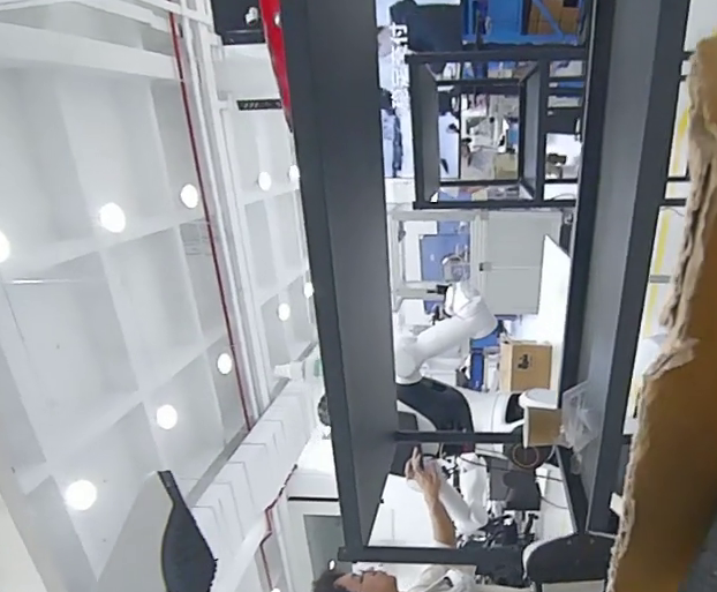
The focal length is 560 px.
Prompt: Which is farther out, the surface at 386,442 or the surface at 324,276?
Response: When the surface at 386,442 and the surface at 324,276 are compared by camera distance, the farther is the surface at 386,442.

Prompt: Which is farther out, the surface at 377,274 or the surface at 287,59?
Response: When the surface at 377,274 and the surface at 287,59 are compared by camera distance, the farther is the surface at 377,274.

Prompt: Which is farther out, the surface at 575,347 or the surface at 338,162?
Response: When the surface at 575,347 and the surface at 338,162 are compared by camera distance, the farther is the surface at 575,347.

